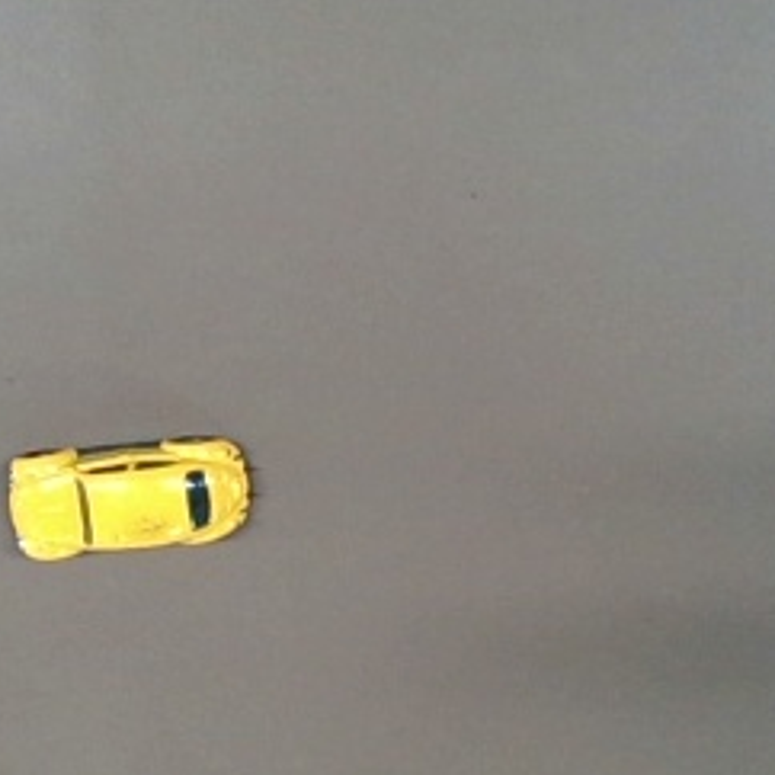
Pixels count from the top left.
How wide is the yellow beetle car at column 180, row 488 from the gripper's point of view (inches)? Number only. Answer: 1.8
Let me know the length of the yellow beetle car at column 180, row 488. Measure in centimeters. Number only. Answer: 10.4
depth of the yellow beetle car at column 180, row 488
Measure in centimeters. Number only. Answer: 53.0
